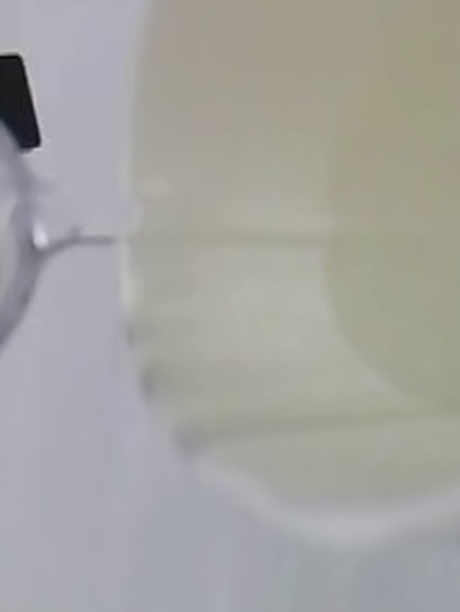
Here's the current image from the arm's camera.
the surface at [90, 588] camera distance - 37.9 centimetres
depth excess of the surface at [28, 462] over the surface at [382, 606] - 18.4 centimetres
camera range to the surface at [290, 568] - 28.0 centimetres
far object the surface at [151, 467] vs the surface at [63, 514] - the surface at [63, 514]
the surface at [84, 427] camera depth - 39.0 centimetres
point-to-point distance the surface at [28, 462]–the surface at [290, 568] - 17.9 centimetres
